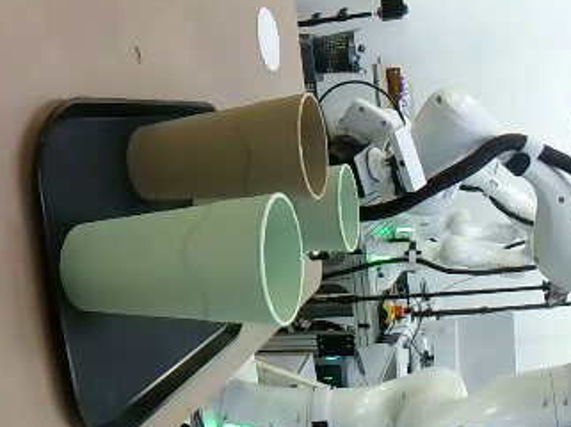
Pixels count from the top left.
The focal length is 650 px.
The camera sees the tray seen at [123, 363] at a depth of 522 mm.
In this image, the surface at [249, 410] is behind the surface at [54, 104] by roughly 543 mm.
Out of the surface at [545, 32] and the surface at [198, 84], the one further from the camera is the surface at [545, 32].
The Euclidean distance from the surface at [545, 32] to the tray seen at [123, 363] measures 3344 mm.
